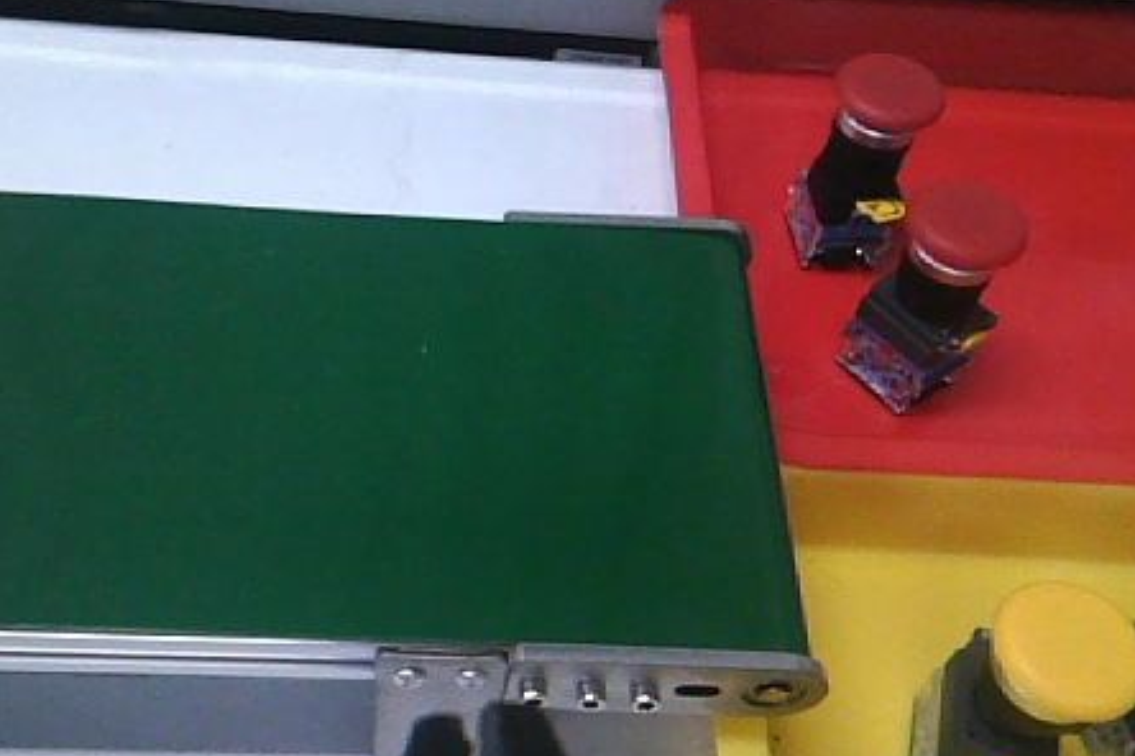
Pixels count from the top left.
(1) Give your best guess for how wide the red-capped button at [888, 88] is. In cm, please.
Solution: 3.5
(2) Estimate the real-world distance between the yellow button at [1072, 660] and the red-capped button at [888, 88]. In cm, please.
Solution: 21.6
